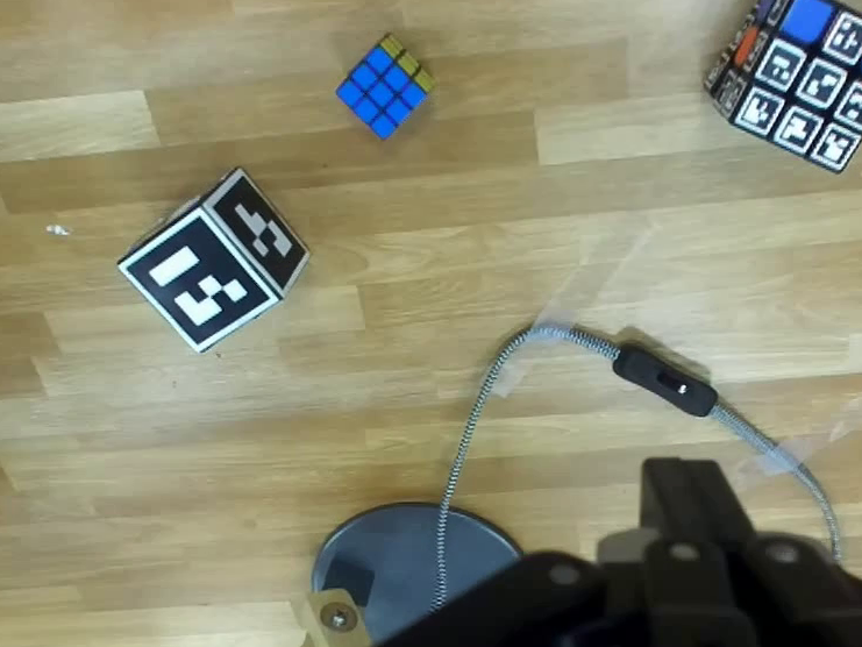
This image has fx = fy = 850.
Measured across, the small cube at (383, 86) comes to 35mm.
As the crow flies, the large tag cube at (214, 260) to the bigger patterned cube at (813, 79) is 266mm.
Between the black inline switch at (664, 379) and the small cube at (383, 86), the distance is 207mm.
